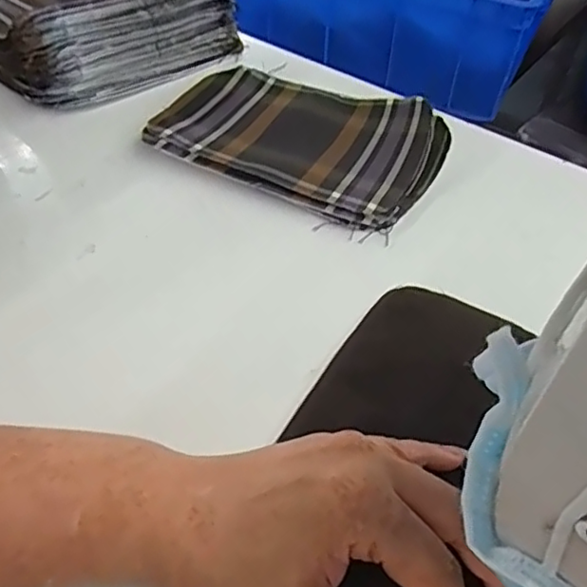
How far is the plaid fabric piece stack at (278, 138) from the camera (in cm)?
47.3
